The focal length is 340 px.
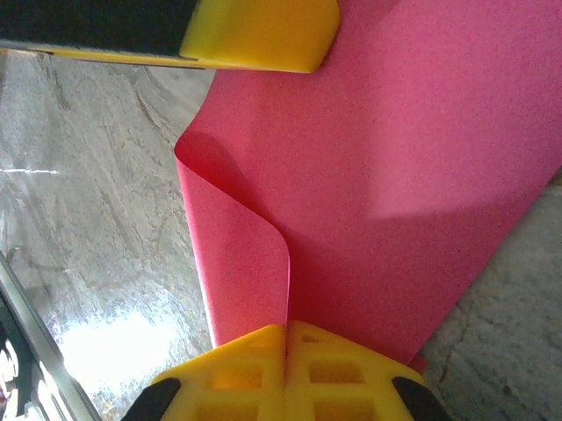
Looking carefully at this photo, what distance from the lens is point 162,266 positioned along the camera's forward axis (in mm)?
144

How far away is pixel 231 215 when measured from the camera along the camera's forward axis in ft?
0.358

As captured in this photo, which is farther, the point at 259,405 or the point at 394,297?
the point at 394,297

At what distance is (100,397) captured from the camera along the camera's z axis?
198 mm

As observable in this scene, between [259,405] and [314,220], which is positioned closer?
[259,405]

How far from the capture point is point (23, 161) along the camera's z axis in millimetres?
263

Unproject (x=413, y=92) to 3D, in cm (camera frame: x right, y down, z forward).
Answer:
(2.8, -2.5, 7.2)

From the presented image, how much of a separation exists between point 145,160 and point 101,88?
55 mm

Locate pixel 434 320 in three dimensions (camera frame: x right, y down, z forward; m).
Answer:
(0.033, 0.024, 0.073)

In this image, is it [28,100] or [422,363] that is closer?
[422,363]

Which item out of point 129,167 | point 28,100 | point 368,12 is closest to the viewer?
point 368,12

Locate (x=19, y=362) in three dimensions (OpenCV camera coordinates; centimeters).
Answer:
(-22.2, 12.9, 28.7)

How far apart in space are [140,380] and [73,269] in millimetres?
89

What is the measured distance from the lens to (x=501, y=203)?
6.3 cm

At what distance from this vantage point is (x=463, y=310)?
0.230 ft

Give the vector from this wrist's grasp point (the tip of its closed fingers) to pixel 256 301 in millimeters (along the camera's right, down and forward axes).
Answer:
(-9, -8, 11)

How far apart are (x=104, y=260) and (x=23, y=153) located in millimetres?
150

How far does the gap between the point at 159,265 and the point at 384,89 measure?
0.113 metres

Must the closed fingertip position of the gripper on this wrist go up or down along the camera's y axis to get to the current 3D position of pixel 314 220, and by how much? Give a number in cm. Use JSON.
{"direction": "up", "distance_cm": 3.3}

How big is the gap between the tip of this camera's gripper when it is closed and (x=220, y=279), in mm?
32

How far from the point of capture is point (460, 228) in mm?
68

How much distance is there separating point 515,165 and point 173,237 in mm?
115

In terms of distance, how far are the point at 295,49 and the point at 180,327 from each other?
0.113 meters

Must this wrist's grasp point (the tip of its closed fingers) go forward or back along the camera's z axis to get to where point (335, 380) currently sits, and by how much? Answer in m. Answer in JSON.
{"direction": "back", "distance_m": 0.021}

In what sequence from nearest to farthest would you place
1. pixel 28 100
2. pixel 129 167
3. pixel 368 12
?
pixel 368 12 → pixel 129 167 → pixel 28 100

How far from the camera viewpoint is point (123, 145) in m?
0.157

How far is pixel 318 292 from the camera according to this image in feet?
0.298
